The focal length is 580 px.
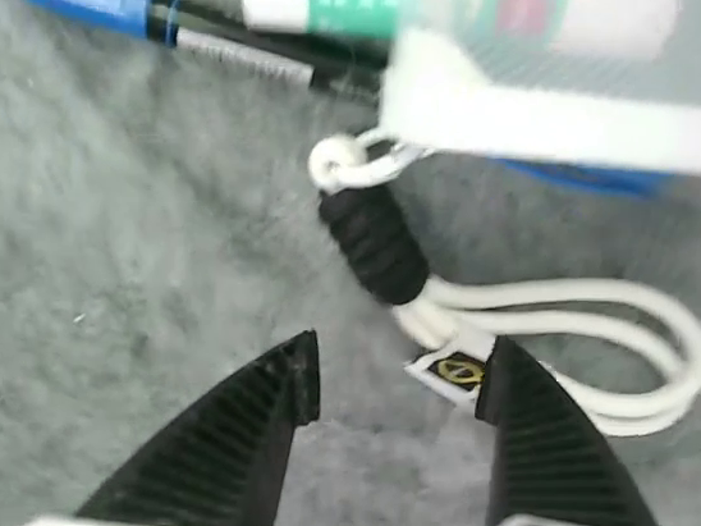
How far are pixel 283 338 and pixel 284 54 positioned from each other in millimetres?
75

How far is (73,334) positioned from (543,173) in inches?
5.16

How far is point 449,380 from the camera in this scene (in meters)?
0.16

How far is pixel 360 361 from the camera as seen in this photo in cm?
16.3

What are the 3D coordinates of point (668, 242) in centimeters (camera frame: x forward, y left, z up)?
(14.8, -8.2, 0.5)

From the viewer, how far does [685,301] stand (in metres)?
0.15

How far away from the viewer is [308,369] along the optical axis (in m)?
0.12

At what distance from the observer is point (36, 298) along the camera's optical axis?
157 millimetres

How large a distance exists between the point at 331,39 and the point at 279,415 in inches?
3.12

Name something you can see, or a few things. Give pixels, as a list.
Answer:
- pull cord (372,239)

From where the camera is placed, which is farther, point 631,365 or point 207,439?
point 631,365

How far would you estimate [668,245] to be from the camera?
14.8cm

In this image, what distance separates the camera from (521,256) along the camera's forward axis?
0.492 feet

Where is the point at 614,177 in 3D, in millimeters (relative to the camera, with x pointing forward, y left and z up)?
(135, -62, 20)

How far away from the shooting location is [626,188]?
0.14 metres

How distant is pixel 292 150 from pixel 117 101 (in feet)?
0.14

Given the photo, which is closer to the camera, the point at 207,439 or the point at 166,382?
the point at 207,439

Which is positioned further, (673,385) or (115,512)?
(673,385)
